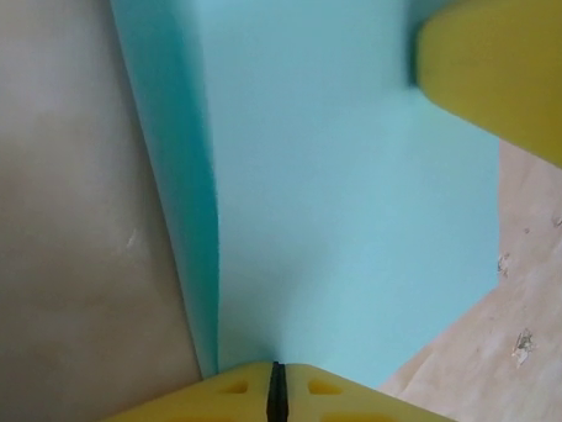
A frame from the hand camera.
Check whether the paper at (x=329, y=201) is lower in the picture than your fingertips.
no
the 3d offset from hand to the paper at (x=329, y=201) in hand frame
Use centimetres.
1 centimetre to the right, 3 centimetres up, 1 centimetre forward
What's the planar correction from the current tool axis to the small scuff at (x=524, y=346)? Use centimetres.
9 centimetres to the right, 5 centimetres down
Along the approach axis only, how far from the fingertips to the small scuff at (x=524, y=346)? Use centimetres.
6 centimetres
